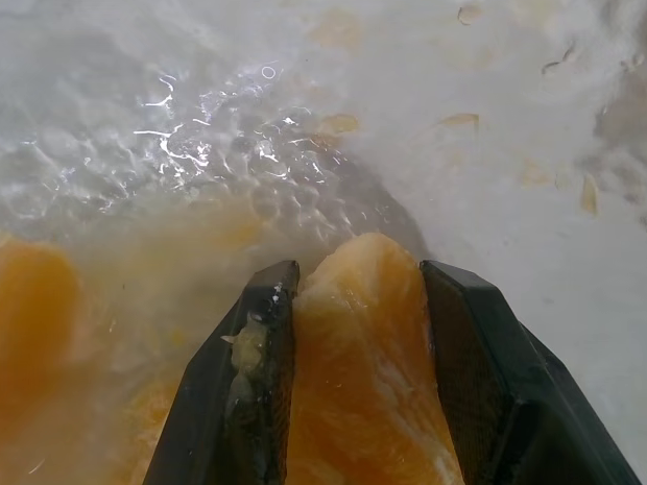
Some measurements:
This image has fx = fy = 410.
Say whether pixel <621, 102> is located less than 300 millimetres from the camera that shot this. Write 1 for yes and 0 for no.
1
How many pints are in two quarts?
Four pints
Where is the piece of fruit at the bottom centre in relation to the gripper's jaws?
It is between the two dark jaws of the gripper.
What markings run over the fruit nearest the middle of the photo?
Thin whitish strands
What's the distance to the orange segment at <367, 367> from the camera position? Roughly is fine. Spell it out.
eighty-five millimetres
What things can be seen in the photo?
Orange fruit pieces, dark gripper jaws, wet pale surface
